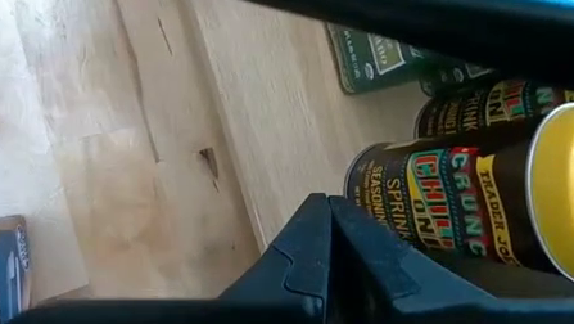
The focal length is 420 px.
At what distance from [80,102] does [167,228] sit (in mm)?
75

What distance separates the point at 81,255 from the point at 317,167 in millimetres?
117

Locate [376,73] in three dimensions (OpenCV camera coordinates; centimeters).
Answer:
(3.8, -3.7, 17.3)

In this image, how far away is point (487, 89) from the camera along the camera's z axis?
17.3cm

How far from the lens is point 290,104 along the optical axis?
191 millimetres

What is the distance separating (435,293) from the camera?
59 mm

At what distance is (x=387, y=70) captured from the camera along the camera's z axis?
6.55 inches

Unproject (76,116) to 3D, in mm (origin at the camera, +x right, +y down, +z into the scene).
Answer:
(-101, -22, 199)

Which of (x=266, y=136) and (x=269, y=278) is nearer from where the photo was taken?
(x=269, y=278)

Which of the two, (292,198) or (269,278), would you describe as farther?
(292,198)

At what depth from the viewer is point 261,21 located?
189 millimetres

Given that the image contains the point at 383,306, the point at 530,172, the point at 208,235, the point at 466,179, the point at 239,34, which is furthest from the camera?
the point at 208,235

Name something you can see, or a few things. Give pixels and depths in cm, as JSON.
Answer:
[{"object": "yellow-lidded jar", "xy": [539, 208], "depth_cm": 10.4}]

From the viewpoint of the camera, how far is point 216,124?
22.3 cm

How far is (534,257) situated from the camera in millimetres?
111

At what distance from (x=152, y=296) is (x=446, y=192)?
0.482 ft

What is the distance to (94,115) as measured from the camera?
20.1 cm

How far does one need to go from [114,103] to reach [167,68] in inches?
1.27
